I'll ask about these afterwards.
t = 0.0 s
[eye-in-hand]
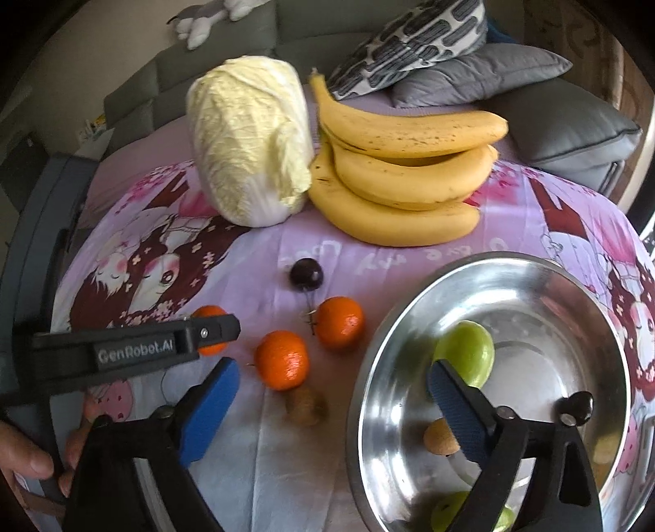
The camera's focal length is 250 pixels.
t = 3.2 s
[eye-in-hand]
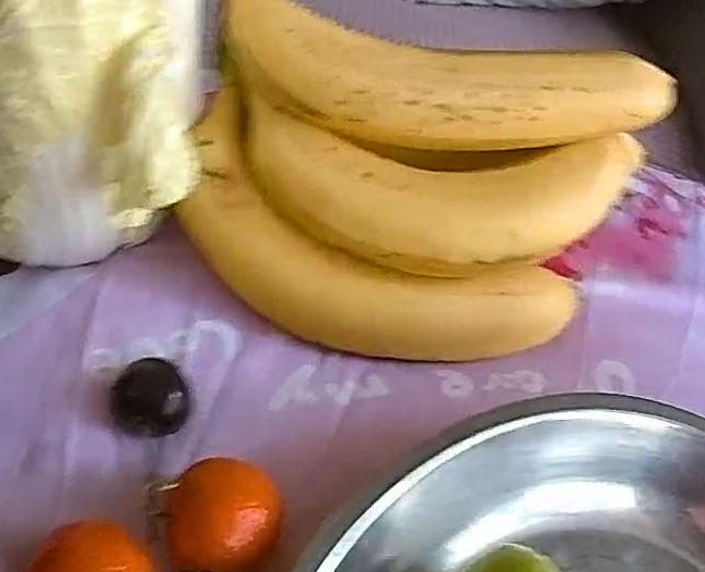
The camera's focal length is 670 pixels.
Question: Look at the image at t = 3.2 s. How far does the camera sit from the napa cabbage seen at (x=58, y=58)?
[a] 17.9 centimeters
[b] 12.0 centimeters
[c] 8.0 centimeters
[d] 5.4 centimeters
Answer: [a]

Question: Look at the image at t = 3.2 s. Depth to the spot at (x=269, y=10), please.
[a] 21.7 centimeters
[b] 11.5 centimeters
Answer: [a]

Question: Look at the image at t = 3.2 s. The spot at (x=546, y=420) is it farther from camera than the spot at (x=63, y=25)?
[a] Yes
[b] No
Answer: [a]

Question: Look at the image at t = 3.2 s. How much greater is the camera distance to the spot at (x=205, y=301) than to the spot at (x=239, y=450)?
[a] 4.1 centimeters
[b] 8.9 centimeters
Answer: [a]

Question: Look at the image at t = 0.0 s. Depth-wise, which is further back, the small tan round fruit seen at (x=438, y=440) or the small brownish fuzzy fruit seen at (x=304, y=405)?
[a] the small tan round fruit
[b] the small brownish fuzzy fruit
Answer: [b]

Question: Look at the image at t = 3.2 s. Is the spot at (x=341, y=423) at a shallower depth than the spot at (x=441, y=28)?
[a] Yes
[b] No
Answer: [a]

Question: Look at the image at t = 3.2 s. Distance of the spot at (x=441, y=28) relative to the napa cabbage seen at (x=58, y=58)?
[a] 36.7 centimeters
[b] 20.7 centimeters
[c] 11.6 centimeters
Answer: [a]

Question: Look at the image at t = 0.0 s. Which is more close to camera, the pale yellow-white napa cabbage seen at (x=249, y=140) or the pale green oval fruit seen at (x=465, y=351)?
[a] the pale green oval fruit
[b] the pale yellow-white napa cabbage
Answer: [a]

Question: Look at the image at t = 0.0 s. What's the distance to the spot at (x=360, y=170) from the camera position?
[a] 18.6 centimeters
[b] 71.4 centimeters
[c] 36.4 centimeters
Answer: [a]

